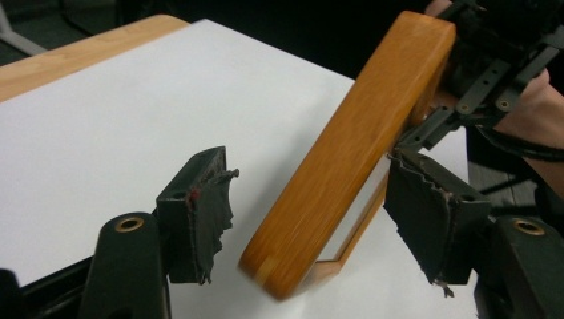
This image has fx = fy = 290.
Input: What depth would a depth sensor at the camera report for the spot located at <346, 153> in mm? Use a full sentence.
Output: Seen from the camera, the spot located at <346, 153> lies at a depth of 95 mm.
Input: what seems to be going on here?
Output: handling a wooden frame-like object
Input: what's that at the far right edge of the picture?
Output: it looks like someone's hand or arm next to some dark gripper parts.
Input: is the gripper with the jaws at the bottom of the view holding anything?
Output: doesn't look like it
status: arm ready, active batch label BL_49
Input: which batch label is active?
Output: the active batch label is BL_49.
